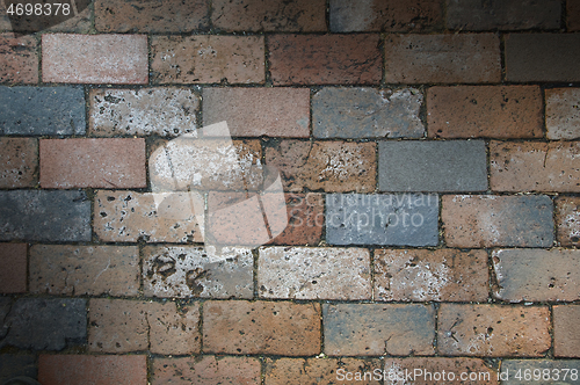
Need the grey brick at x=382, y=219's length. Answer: 198 millimeters.
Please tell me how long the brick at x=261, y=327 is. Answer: 207 millimeters.
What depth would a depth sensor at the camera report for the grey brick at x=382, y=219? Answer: 555 millimeters.
